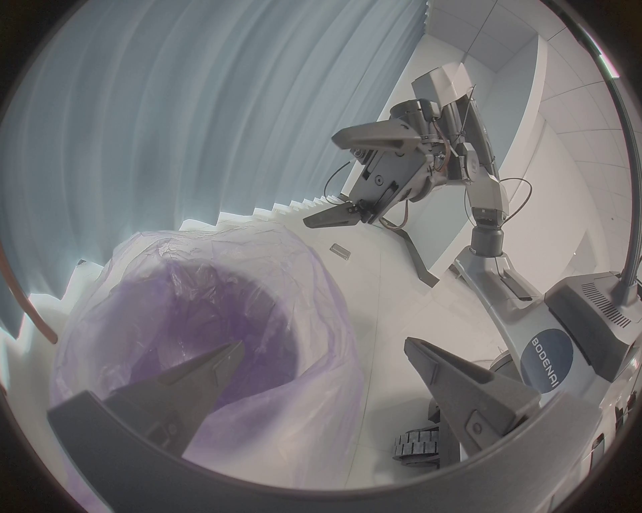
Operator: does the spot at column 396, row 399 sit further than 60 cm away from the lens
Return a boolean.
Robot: False
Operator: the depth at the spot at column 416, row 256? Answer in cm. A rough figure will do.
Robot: 148 cm.
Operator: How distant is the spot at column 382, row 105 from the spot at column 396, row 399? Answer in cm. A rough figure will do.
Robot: 225 cm.
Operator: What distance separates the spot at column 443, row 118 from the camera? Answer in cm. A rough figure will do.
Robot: 18 cm.
